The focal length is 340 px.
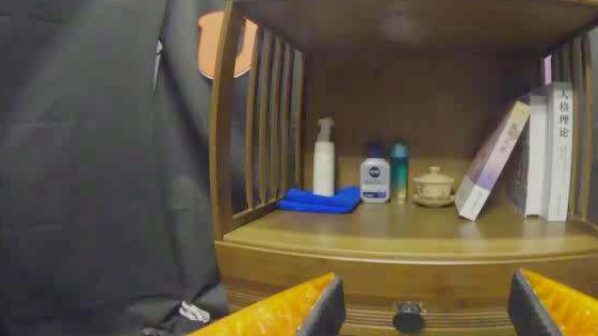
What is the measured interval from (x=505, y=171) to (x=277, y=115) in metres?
0.49

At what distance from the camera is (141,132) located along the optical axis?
116.1cm

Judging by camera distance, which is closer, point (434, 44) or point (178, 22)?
point (434, 44)

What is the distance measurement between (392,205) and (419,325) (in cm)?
35.7

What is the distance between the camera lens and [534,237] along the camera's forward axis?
389 mm

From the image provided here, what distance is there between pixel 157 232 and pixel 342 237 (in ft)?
3.21

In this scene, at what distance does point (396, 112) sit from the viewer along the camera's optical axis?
70.4 cm

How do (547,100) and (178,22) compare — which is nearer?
(547,100)

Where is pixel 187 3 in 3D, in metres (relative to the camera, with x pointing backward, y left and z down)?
(-1.184, 0.522, -0.705)

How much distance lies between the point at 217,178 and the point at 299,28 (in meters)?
0.33

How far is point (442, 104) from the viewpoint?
66.8 cm

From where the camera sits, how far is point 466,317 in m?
0.36

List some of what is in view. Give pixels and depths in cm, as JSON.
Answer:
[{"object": "wooden cabinet", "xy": [420, 255], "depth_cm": 39.0}, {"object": "lidded cup", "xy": [433, 186], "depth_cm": 62.2}, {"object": "blue cloth", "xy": [318, 201], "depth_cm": 63.7}, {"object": "dark round knob", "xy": [408, 317], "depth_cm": 34.6}, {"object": "white spray bottle", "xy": [323, 157], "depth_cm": 71.9}]

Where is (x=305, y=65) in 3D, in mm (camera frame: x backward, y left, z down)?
(-739, -4, -257)

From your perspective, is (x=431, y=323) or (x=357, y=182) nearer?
(x=431, y=323)

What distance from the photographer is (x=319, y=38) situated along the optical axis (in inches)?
24.58

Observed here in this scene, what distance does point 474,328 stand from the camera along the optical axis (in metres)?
0.35

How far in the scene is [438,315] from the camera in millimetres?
372
